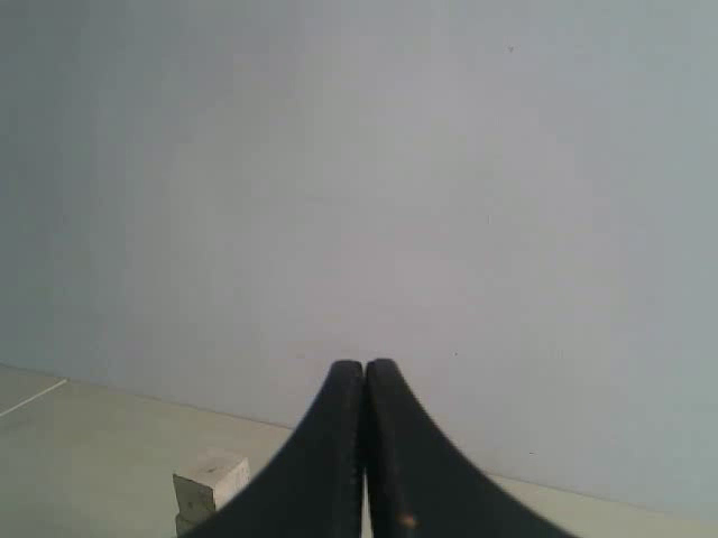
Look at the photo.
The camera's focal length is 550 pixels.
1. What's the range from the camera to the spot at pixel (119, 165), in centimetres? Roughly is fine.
80
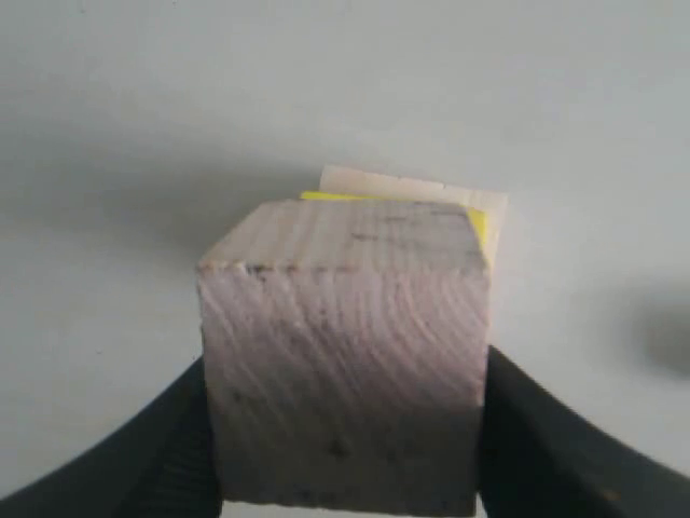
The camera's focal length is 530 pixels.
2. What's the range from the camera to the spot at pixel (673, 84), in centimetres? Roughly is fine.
27
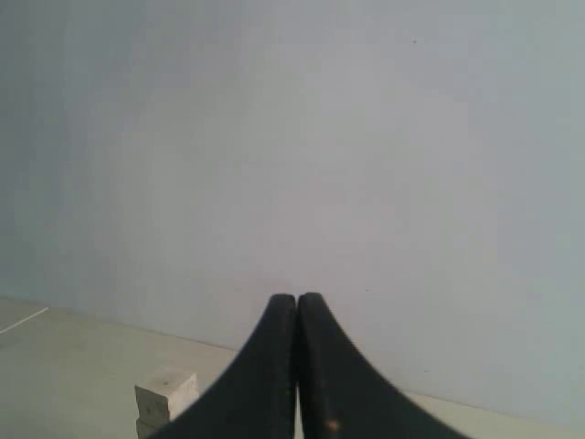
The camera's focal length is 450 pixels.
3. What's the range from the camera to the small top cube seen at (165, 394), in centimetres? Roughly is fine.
41
